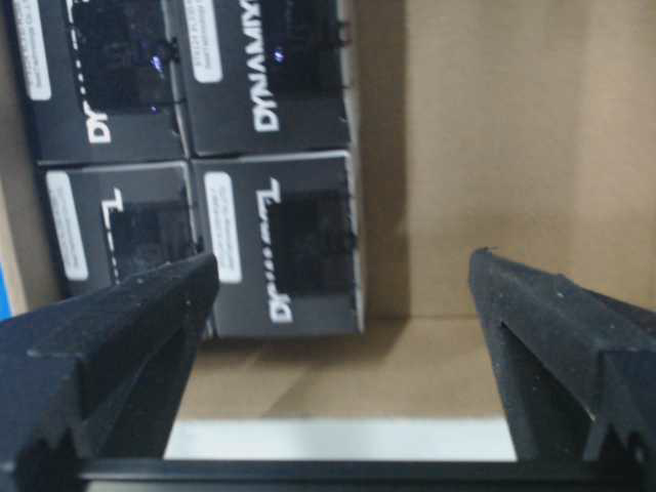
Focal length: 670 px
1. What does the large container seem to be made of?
It seems to be made of cardboard.
2. How far away from the viewer does the box at x=282, y=241 sit? Use centimeters. A rough figure will do. Tell me briefly.
21cm or so.
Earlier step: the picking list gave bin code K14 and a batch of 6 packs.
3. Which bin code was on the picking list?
The bin code on the picking list was K14.
4. Does point x=451, y=323 appear deeper in the image than point x=561, y=26? Yes or no?
Yes.
5. Which is more close to camera, point x=546, y=16 or point x=26, y=56? Answer in a sentence.
It's point x=26, y=56.
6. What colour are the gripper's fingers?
The gripper's fingers are black.
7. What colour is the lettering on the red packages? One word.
White; the packages are black.
8. Need to know if point x=130, y=406 is further from the camera than point x=613, y=394. Yes or no?
Yes.
